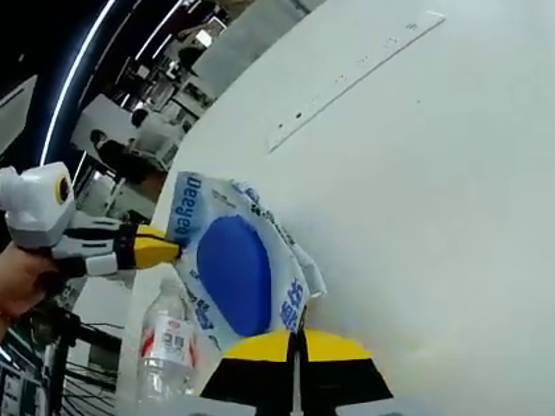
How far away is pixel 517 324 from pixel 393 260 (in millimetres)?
88

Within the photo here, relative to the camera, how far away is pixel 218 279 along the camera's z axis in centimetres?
20.0

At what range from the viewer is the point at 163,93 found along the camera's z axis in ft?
10.30

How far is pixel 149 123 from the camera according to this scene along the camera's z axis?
2720mm

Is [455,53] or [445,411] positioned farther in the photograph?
[455,53]

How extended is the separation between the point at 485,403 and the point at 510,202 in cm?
10.8

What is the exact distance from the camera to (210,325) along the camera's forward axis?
0.685 feet

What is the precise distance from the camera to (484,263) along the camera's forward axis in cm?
11.5

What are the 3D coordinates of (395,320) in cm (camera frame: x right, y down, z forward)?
(6.6, 6.4, 13.9)

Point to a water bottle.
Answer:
[167,351]

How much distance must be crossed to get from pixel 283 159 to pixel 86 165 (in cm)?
572.6

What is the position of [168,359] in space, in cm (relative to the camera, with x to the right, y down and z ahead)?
(-10.7, 14.7, 22.7)

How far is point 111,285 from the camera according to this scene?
1.73 metres

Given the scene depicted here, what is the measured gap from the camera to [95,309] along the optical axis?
5.097 ft

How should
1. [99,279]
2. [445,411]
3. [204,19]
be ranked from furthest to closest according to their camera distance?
1. [204,19]
2. [99,279]
3. [445,411]

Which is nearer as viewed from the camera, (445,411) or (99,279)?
(445,411)

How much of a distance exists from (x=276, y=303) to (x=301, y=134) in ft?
0.76

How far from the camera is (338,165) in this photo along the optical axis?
24.6 cm
